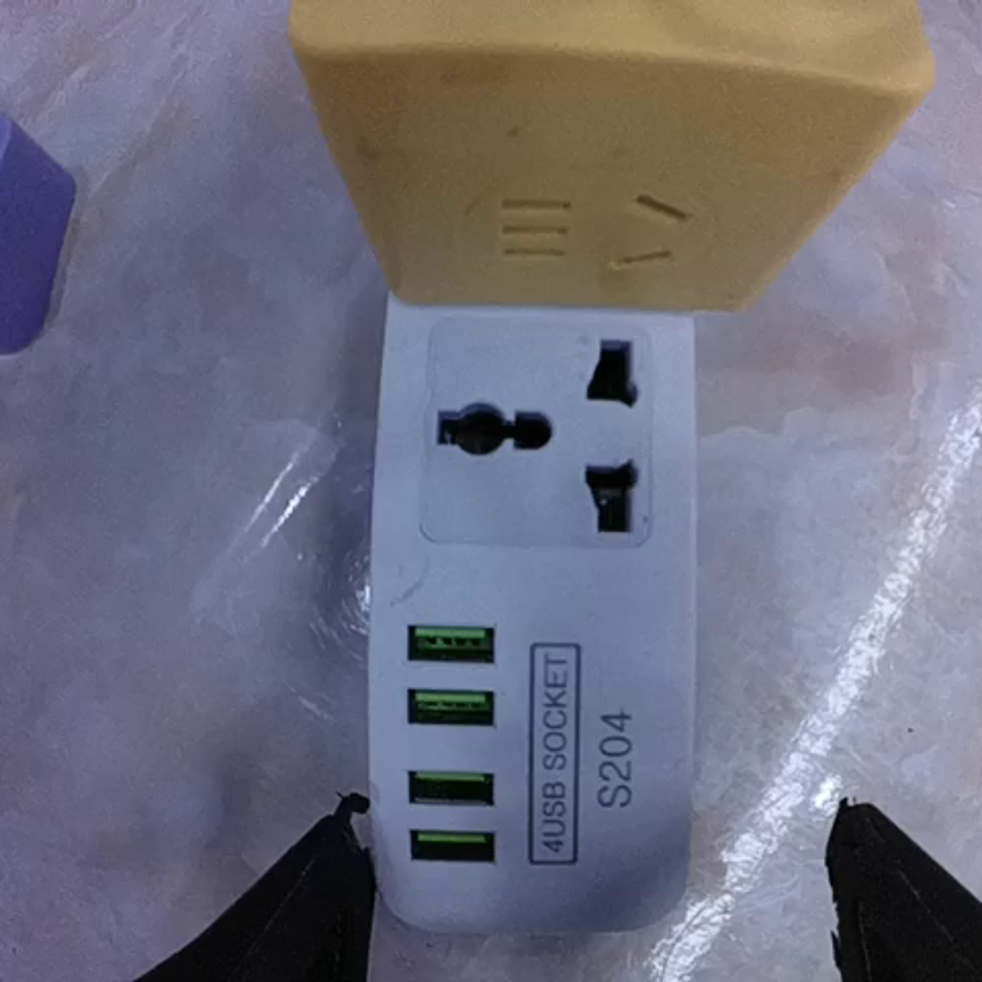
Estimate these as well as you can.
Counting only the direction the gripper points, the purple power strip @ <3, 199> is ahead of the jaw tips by six centimetres.
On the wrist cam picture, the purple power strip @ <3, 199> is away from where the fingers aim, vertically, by nine centimetres up.
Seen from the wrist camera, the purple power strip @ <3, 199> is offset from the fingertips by twelve centimetres to the left.
